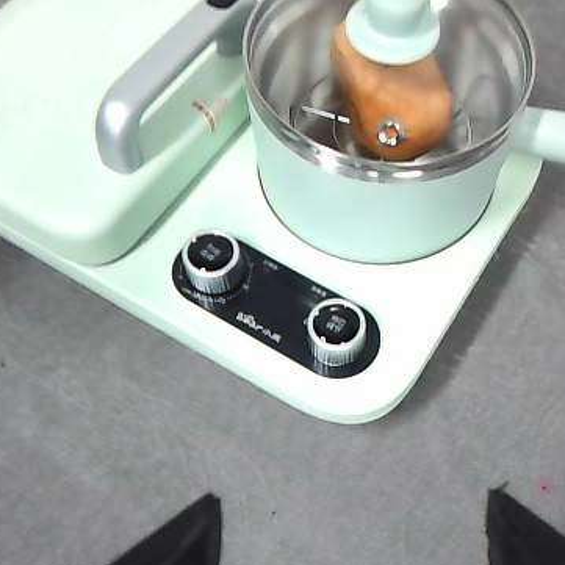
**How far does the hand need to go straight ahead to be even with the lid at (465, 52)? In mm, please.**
348 millimetres

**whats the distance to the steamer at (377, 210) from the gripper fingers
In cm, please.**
27.5 centimetres

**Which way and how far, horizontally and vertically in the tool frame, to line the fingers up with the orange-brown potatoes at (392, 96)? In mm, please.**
21 millimetres right, 60 millimetres up

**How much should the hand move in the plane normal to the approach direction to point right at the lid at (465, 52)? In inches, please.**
2.6 inches right, 3.3 inches up

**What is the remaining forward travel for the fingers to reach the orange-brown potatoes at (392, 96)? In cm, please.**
30.0 centimetres

